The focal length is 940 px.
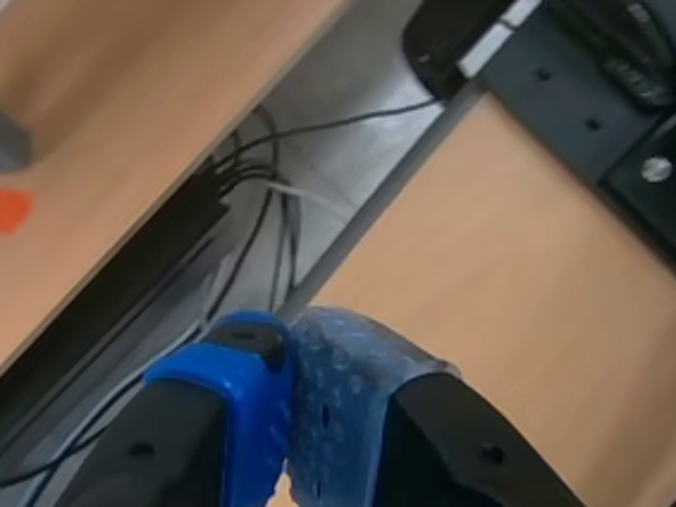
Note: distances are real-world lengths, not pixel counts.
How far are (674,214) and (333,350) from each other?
0.32 meters

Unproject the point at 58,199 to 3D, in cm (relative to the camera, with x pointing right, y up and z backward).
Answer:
(-12.7, 2.5, -41.7)

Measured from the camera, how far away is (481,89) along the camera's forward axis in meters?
0.42

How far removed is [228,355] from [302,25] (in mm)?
337

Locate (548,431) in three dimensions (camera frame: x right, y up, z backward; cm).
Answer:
(8.9, -7.7, -41.7)

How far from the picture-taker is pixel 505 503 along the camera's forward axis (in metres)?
0.09

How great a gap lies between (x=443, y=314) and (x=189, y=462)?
1.088ft

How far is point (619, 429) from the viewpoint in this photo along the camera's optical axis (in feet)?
1.38

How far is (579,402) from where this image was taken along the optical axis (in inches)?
16.52

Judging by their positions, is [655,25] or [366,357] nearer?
[366,357]

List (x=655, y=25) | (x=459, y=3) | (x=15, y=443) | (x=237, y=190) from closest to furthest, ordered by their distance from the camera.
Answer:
(x=655, y=25)
(x=459, y=3)
(x=15, y=443)
(x=237, y=190)

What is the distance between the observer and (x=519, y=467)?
9.1cm

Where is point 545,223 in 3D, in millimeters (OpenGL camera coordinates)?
(88, 12, -422)

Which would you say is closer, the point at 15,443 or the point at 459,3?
the point at 459,3

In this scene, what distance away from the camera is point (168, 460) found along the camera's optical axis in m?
0.09

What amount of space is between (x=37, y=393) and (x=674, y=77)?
405 millimetres

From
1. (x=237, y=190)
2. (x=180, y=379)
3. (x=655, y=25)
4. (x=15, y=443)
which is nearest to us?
(x=180, y=379)

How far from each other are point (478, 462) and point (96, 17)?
0.37 m

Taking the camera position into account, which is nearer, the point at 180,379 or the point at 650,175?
the point at 180,379

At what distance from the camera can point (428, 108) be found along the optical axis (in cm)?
109.8

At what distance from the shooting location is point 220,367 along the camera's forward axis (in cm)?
10.9

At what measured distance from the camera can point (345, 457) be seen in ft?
0.37

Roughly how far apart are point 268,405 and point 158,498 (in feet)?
0.12
